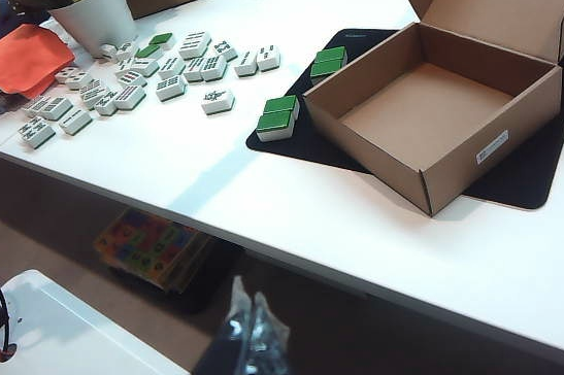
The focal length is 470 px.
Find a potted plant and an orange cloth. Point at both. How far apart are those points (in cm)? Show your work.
Potted plant: pixel (97, 20), depth ≈ 96.3 cm
Orange cloth: pixel (22, 63), depth ≈ 95.8 cm
Difference in the image plane ≈ 17.5 cm
Depth difference = 96.3 − 95.8 = 0.5 cm
Distance = √(difference in the image plane² + depth difference²) = √(17.5² + 0.5²) = 17.5 cm
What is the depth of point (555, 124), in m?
0.483
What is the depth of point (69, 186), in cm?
196.8
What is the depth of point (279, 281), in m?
1.319
